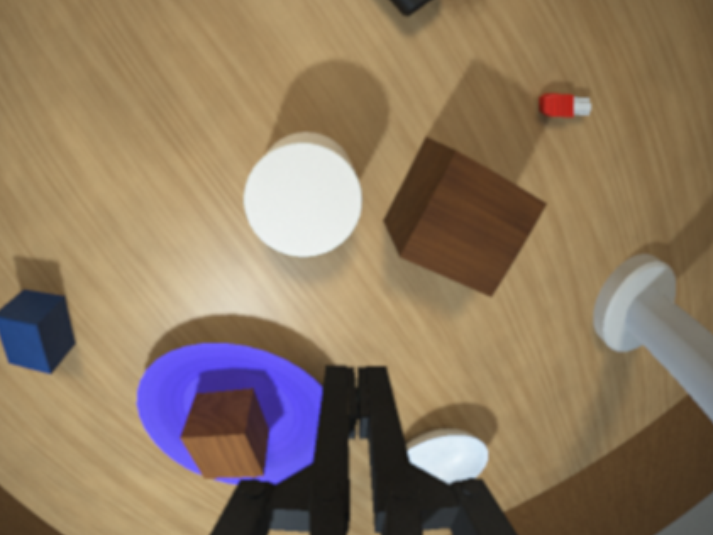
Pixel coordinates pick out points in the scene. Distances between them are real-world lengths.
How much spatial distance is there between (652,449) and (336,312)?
8.581 feet

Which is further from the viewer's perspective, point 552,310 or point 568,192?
point 552,310

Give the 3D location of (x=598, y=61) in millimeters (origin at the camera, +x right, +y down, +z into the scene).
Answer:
(176, -143, 232)

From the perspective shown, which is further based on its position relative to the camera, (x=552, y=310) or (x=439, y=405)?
(x=439, y=405)

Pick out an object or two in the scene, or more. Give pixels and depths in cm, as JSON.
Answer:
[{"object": "plate", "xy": [227, 373], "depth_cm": 30.6}, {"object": "bowl", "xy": [449, 454], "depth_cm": 36.9}, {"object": "cube", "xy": [461, 217], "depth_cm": 20.6}, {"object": "cylinder", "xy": [303, 195], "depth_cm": 20.3}]

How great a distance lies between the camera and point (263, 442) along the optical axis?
1.009 ft

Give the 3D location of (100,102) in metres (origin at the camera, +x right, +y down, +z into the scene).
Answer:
(-0.167, -0.108, 0.217)

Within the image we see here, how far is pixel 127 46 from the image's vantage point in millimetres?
205

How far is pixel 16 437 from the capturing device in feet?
1.12

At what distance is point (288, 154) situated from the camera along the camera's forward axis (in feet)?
0.64

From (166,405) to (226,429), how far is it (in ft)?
0.25

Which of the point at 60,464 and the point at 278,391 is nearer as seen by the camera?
the point at 278,391

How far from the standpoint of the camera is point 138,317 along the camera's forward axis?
11.20 inches

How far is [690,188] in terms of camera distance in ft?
0.91

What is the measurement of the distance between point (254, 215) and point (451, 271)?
0.356ft

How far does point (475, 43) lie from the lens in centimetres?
22.4

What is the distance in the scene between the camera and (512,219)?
20.9cm

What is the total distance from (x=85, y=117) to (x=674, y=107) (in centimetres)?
44.6
